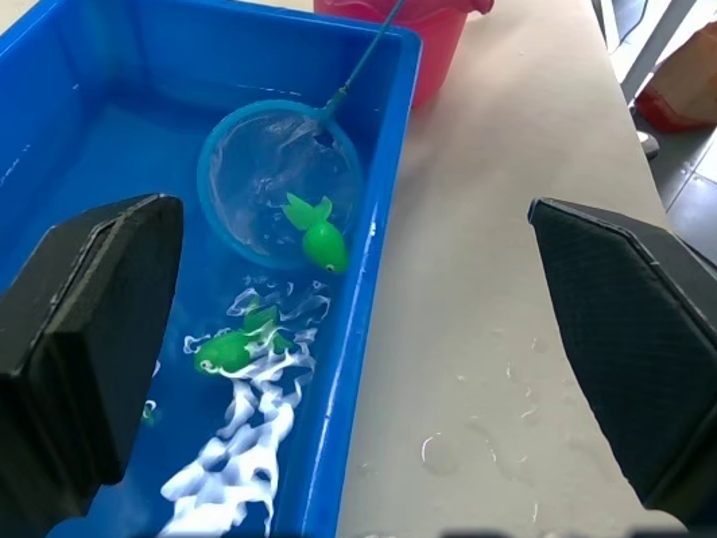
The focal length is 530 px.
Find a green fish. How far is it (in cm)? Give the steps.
Position in the image: (224, 352)
Opposite edges: (194, 357), (273, 324)
Size in the image = sqrt((273 - 194)**2 + (357 - 324)**2) = 86 px
Real size ~ 3.4 cm
Depth = focal length * real size / size in the image = 530 * 3.4 / 86 = 21.0 cm
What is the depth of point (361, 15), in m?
0.286
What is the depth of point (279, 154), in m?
0.251
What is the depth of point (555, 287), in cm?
9.4
